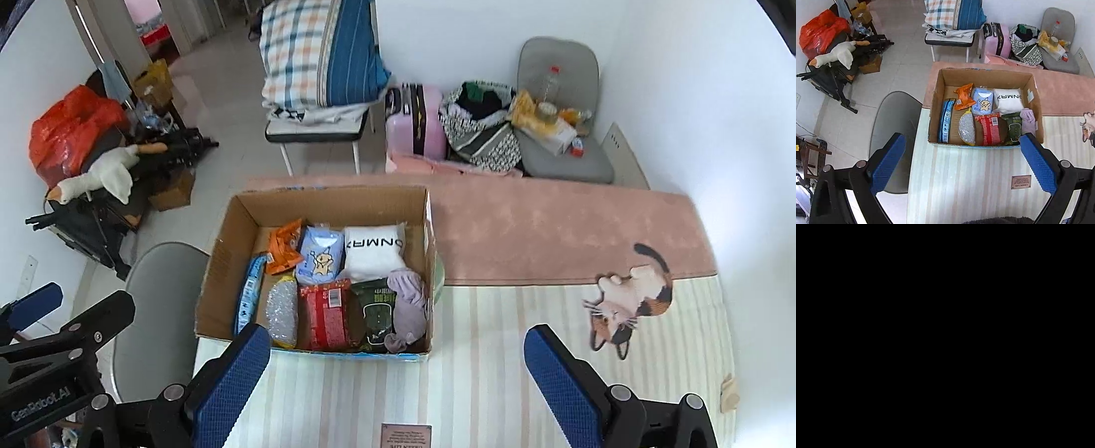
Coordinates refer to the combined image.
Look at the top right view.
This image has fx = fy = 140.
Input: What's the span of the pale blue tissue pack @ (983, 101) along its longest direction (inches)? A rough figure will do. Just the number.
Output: 4
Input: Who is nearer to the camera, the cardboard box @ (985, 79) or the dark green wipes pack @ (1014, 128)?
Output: dark green wipes pack
